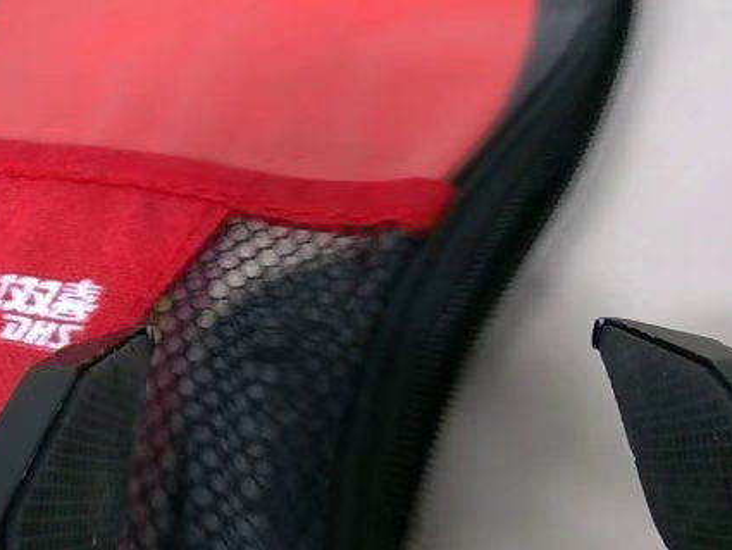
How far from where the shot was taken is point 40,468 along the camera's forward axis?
0.202ft

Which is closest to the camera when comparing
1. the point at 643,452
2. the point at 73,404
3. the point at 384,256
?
the point at 73,404

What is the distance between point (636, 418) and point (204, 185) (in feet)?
0.31

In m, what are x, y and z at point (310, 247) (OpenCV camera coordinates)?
(-0.011, -0.006, 0.137)

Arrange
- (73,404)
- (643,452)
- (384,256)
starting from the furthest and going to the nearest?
(384,256) → (643,452) → (73,404)

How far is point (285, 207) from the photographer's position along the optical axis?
0.14 m

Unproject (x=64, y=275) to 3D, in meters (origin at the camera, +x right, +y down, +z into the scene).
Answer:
(-0.065, 0.000, 0.141)

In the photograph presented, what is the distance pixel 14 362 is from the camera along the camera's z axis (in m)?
0.14

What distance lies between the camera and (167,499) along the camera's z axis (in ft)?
0.39

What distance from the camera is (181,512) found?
11.6cm

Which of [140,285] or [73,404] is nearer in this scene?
[73,404]

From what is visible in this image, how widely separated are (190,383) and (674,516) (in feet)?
0.27

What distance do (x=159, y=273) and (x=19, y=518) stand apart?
0.08m

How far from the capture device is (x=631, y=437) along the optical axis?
99 mm

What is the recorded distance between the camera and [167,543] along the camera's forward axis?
11.5 cm

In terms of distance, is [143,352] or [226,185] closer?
[143,352]

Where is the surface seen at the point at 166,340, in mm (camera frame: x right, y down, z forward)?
(-39, 13, 131)

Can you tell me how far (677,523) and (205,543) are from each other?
0.07 meters

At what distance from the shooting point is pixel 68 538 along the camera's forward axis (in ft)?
0.22

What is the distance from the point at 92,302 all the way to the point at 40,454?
0.08 meters

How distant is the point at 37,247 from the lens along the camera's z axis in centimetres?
14.6

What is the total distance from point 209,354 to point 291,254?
26 millimetres

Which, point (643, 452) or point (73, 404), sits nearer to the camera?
point (73, 404)
